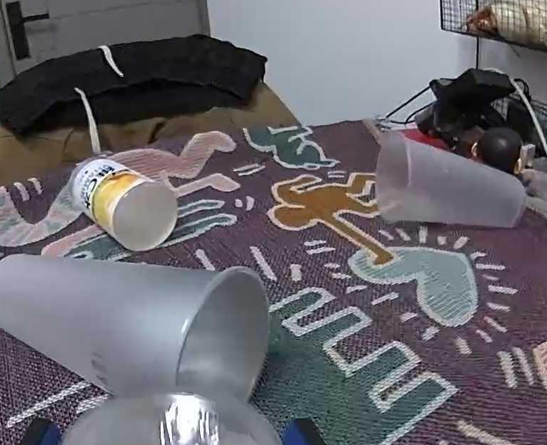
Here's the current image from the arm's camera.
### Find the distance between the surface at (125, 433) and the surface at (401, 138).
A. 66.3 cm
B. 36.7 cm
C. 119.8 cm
B

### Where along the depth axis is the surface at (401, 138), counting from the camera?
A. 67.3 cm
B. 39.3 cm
B

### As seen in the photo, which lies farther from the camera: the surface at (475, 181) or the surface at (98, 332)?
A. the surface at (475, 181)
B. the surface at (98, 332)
A

